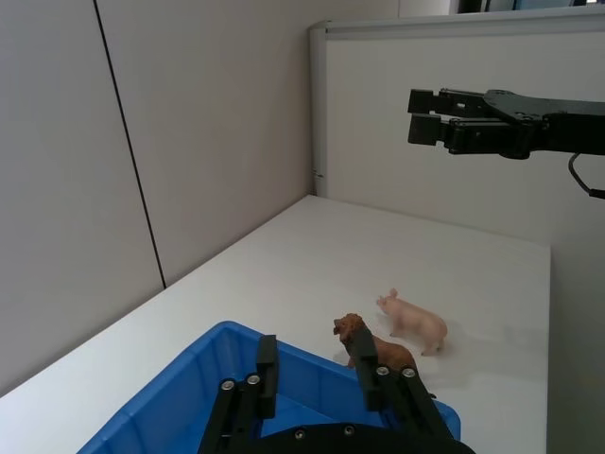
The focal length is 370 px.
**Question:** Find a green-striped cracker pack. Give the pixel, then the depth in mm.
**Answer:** can't see any green-striped cracker pack

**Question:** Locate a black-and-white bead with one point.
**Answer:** not in view

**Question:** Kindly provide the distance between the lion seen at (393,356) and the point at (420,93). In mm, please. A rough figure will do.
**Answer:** approximately 245 mm

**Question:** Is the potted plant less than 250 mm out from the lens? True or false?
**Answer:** not in the image

